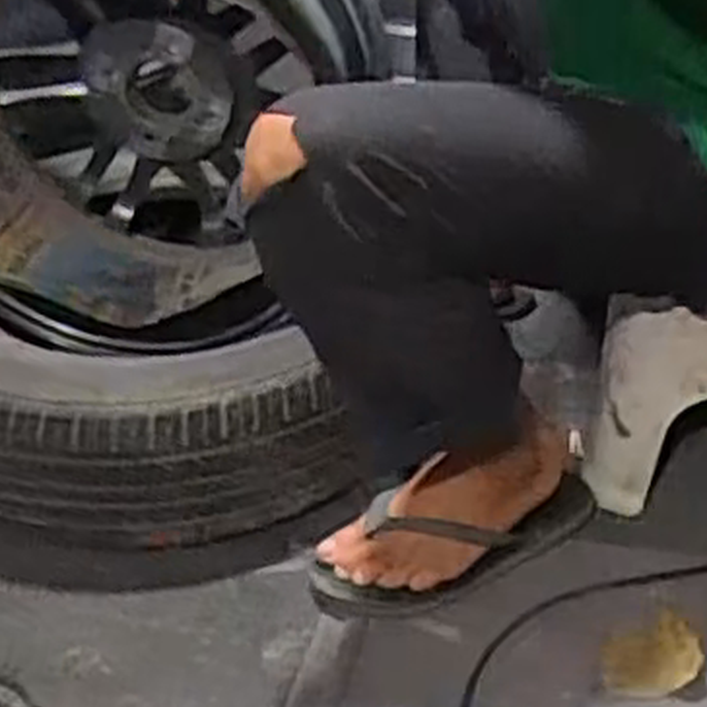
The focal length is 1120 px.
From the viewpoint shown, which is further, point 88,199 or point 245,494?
point 88,199

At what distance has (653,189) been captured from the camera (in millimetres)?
740

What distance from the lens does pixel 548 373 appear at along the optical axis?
1143mm

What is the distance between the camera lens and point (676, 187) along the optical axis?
0.741 m

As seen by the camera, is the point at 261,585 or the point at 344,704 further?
the point at 261,585

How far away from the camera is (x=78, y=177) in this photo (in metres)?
1.163

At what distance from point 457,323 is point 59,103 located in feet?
1.838

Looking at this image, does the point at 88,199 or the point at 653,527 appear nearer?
the point at 653,527

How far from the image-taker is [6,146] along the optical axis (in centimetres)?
108.7

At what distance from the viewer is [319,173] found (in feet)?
2.128

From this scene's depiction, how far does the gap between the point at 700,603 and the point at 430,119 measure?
18.10 inches

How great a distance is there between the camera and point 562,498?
988 mm

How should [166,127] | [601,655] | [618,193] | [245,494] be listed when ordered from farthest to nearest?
[166,127] > [245,494] > [601,655] > [618,193]

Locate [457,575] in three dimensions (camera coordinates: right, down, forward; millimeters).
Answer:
(85, 181, 921)

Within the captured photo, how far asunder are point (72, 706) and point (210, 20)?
578 millimetres

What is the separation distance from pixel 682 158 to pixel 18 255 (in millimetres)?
607

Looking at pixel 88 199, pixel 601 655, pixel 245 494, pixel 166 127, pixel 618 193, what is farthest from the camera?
pixel 88 199

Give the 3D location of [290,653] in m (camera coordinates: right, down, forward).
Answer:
(-0.049, 0.235, 0.897)

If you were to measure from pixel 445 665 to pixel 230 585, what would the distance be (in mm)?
200

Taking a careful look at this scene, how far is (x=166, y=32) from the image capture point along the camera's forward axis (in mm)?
988

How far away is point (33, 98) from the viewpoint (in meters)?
1.098

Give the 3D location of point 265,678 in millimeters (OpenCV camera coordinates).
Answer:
(-68, 251, 886)

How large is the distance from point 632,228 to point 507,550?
31.1 centimetres
